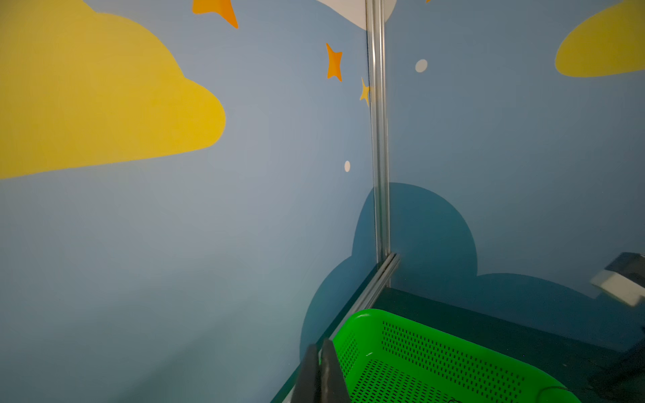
> What is the range offset of point (492, 293) behind point (458, 39)?
12.1 centimetres
> What is the range offset of point (428, 350) behind point (151, 135)?
23.2 centimetres
> What is the range offset of point (365, 161) behind point (314, 294)?
10.6 centimetres
> Point (314, 294) and point (492, 293): distance?
49.0 centimetres
> How far is point (399, 229) from me, looking through this camera?
69.1 centimetres
